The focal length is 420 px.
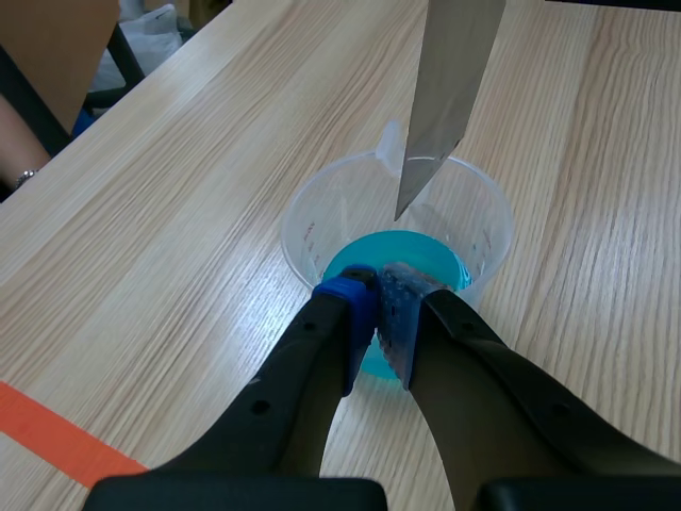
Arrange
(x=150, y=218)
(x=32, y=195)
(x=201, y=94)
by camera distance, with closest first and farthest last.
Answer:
1. (x=150, y=218)
2. (x=32, y=195)
3. (x=201, y=94)

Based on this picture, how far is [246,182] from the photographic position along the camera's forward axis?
12.60 inches

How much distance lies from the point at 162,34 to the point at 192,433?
1.91 m

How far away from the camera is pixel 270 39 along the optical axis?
439mm

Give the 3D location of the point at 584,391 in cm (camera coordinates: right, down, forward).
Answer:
(12.2, 6.4, 20.9)

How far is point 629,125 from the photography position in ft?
1.04

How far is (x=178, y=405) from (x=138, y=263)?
0.11 m

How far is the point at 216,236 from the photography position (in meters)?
0.29

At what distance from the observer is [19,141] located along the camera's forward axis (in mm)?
529

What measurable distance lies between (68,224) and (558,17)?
0.48 meters

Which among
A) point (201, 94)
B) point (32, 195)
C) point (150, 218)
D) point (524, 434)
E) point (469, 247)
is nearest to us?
point (524, 434)

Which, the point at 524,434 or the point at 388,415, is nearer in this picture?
the point at 524,434

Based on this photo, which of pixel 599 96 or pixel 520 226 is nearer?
pixel 520 226

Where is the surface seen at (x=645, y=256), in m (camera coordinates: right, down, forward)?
(0.183, -0.005, 0.251)

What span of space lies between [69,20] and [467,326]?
1399 mm

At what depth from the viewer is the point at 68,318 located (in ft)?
0.87

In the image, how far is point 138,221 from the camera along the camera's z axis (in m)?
0.31

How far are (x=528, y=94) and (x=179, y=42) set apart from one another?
5.818 ft

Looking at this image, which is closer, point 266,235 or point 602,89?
point 266,235

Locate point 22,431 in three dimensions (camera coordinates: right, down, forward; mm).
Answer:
(-175, 92, 226)

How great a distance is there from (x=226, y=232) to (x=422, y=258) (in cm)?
14.2

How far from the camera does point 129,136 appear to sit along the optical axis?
0.37m

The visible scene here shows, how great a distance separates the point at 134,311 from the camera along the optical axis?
0.26m
